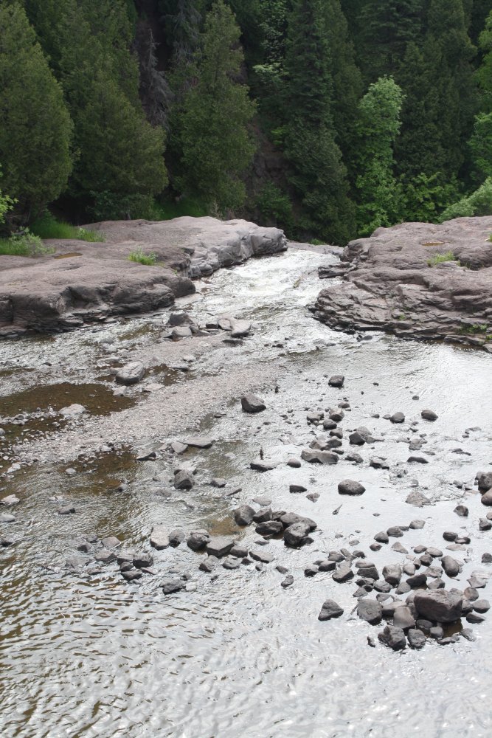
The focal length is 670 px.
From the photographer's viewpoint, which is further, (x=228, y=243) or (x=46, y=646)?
(x=228, y=243)

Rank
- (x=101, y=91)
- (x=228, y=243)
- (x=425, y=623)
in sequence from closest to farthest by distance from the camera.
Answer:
(x=425, y=623) → (x=228, y=243) → (x=101, y=91)

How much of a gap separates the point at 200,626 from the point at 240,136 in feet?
83.1

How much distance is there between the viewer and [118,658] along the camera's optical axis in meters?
4.96

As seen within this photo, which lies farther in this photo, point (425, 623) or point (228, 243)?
point (228, 243)

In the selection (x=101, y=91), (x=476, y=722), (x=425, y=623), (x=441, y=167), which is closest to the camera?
(x=476, y=722)

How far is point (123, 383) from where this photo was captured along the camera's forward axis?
35.0 ft

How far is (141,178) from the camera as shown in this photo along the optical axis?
80.2 ft

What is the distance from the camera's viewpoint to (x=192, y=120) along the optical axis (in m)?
27.4

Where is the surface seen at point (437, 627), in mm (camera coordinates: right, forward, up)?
(1464, 5129, -1981)

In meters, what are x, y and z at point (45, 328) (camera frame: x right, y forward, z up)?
(-4.08, 13.62, 0.83)

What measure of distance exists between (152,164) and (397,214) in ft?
53.7

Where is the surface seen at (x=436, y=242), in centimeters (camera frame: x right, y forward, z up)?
(497, 1747, 330)

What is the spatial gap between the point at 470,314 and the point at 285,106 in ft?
79.3

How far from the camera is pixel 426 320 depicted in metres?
13.1

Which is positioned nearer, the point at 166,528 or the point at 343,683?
the point at 343,683

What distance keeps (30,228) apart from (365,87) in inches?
934

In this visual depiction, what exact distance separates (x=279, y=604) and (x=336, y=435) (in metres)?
3.44

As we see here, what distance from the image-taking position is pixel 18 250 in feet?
58.7

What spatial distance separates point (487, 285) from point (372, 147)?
23767 mm

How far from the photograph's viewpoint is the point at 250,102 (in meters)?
29.4

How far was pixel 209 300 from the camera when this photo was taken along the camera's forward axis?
1595 cm

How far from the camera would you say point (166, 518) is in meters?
6.81
